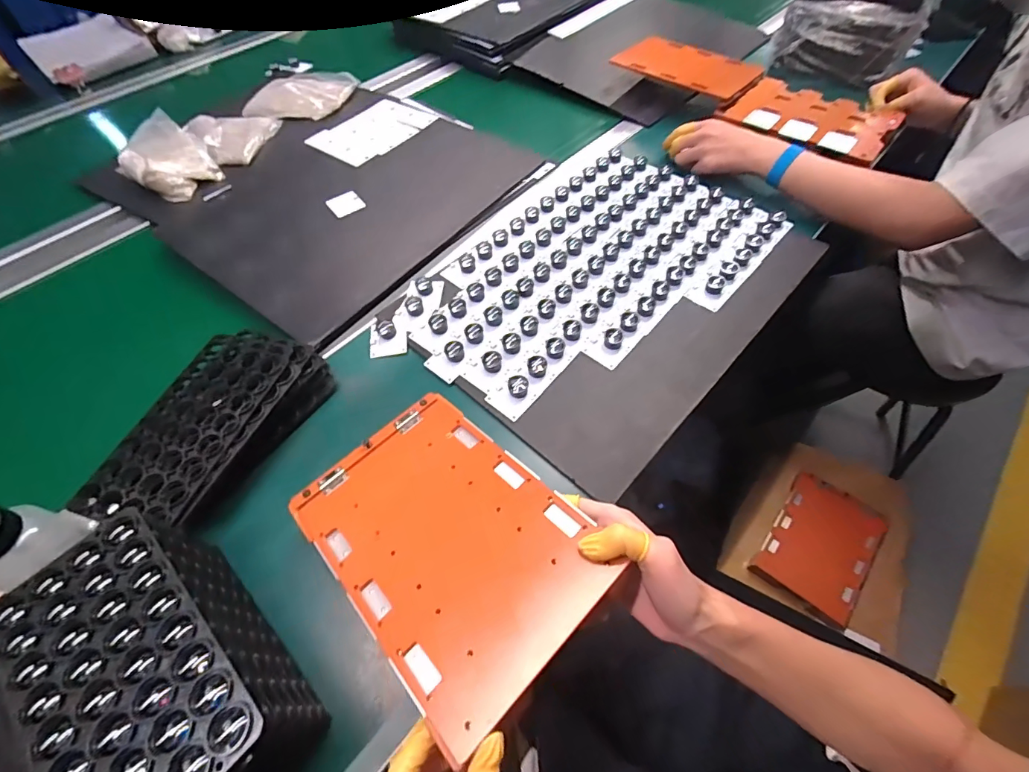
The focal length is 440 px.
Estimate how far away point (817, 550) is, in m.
0.846
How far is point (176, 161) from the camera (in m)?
0.705
